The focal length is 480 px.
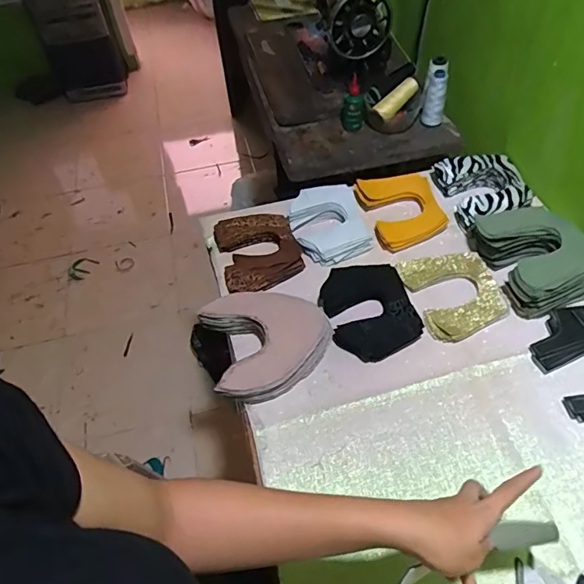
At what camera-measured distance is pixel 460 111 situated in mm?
1128

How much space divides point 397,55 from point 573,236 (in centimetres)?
62.8

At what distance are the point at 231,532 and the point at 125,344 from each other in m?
1.403

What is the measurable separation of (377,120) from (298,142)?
187mm

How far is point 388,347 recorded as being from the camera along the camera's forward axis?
70.3 cm

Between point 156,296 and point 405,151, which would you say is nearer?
point 405,151

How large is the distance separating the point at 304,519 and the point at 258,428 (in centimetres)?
27.0

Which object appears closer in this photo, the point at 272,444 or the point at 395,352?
the point at 272,444

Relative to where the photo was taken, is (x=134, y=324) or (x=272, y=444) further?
(x=134, y=324)

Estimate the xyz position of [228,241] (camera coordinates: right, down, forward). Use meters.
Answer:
(-0.113, -0.089, 0.849)

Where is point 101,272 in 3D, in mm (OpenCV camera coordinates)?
(-766, -77, 1933)

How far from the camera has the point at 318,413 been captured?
65.5 cm

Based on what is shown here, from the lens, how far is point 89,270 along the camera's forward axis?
1.932 meters

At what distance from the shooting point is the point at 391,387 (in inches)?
26.69

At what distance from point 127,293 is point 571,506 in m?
1.631

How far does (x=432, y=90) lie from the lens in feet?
3.365

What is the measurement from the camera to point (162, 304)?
1.802 metres

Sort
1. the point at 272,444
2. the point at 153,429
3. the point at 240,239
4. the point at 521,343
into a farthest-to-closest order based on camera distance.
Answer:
1. the point at 153,429
2. the point at 240,239
3. the point at 521,343
4. the point at 272,444

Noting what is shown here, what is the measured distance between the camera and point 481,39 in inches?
41.04

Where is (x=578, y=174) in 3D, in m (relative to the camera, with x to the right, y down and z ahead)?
(0.461, -0.189, 0.775)

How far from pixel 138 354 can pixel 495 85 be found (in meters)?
1.323

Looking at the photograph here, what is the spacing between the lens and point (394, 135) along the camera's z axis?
106.2cm

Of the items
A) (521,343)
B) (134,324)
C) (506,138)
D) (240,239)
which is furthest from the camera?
(134,324)
